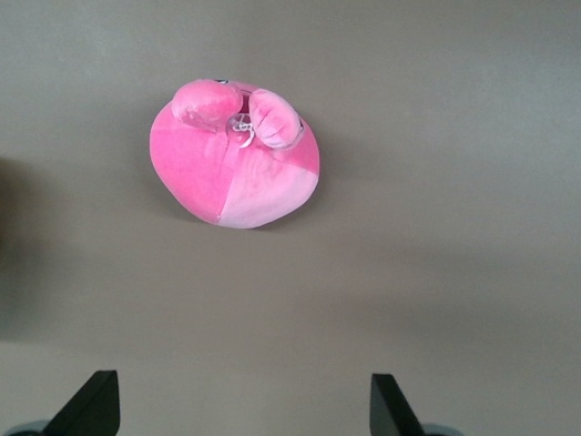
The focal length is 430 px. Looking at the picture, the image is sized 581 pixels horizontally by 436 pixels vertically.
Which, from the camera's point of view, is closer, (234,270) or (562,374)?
(234,270)

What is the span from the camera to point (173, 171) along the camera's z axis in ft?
1.364

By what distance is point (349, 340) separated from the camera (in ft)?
1.928

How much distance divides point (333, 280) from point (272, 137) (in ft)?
0.893

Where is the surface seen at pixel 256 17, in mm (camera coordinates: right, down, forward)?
(-40, -236, 506)

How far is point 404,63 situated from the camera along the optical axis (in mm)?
521

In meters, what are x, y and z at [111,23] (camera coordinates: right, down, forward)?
(-0.212, -0.230, 0.503)

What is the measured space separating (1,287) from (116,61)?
13.36 inches

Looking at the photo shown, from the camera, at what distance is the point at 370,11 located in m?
0.508

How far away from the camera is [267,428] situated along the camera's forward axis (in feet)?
2.006

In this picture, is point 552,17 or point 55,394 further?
point 55,394

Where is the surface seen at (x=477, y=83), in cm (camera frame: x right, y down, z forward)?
(22.6, -16.2, 52.7)

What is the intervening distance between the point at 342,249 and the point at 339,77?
0.214 metres

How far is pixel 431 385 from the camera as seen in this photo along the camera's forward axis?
0.603 meters

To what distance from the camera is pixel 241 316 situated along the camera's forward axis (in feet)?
1.894

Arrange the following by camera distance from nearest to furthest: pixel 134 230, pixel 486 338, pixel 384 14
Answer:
pixel 384 14 → pixel 134 230 → pixel 486 338

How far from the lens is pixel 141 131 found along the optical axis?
527mm

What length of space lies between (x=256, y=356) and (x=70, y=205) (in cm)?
31.8

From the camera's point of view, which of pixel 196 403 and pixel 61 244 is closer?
pixel 61 244

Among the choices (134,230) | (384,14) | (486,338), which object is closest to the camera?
(384,14)

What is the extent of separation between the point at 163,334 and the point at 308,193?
291 millimetres

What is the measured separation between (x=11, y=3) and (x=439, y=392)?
0.743m

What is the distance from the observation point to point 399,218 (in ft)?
1.827
